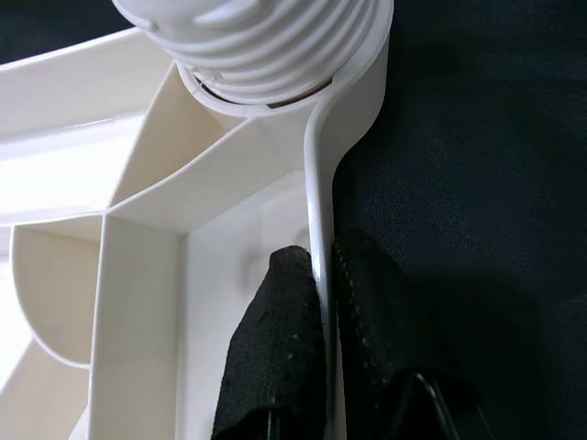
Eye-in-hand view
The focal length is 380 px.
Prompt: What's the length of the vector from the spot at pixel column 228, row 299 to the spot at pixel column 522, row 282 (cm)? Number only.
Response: 9.3

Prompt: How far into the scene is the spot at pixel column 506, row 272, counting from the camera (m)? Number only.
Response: 0.104

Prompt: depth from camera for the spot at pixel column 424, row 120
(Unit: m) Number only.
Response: 0.122

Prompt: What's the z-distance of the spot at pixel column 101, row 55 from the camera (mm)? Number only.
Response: 149

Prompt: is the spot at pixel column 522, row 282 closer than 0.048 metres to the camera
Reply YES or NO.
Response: NO

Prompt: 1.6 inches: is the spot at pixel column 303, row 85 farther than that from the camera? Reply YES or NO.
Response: YES

